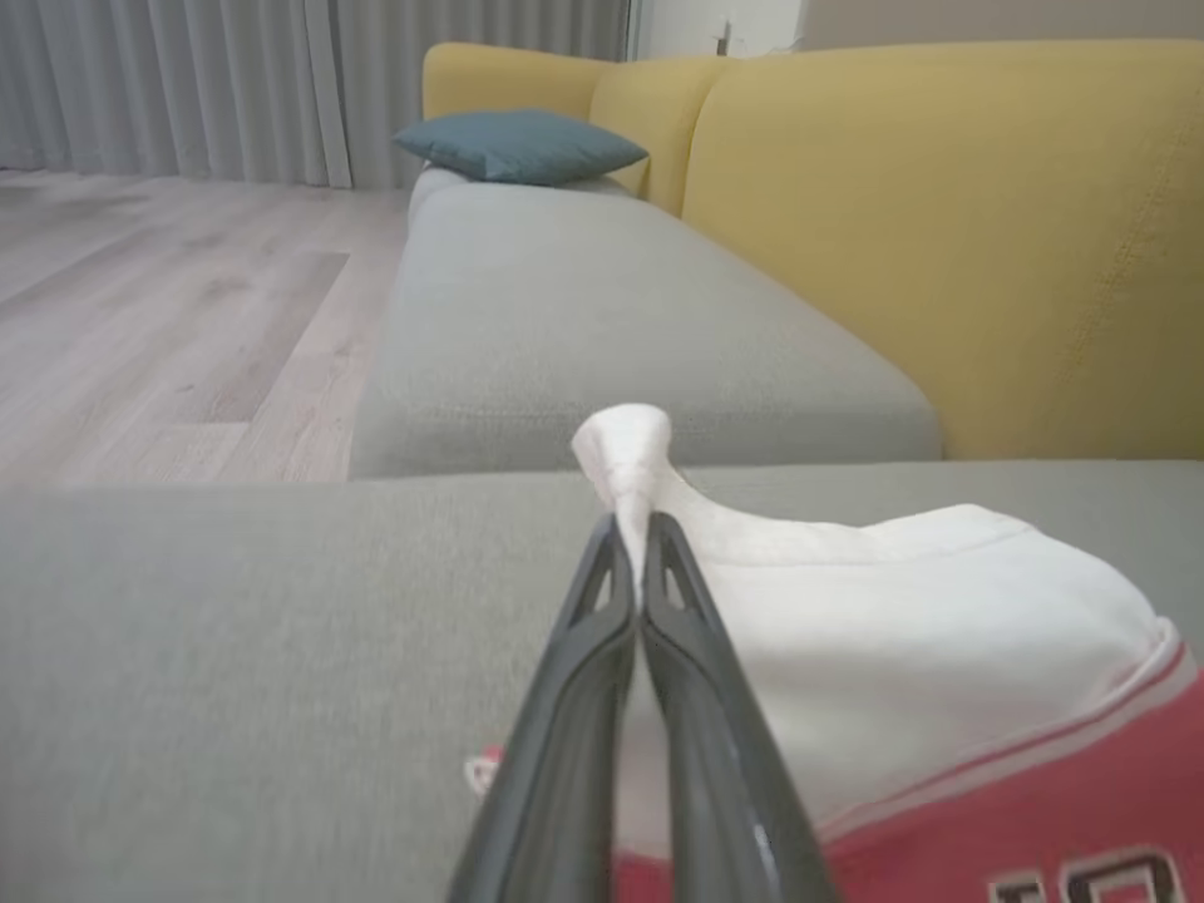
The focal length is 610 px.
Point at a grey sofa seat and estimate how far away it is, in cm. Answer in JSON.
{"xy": [230, 660], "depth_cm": 21.0}
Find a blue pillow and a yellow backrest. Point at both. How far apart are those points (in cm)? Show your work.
Blue pillow: pixel (514, 146), depth ≈ 141.8 cm
Yellow backrest: pixel (1061, 211), depth ≈ 53.3 cm
Offset across the image ≈ 85.3 cm
Depth offset = 141.8 - 53.3 = 88.5 cm
Total distance = sqrt(offset across the image^2 + depth offset^2) = sqrt(85.3^2 + 88.5^2) = 122.9 cm
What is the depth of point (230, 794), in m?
0.170
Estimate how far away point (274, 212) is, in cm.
248.3
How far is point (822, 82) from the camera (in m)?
0.925
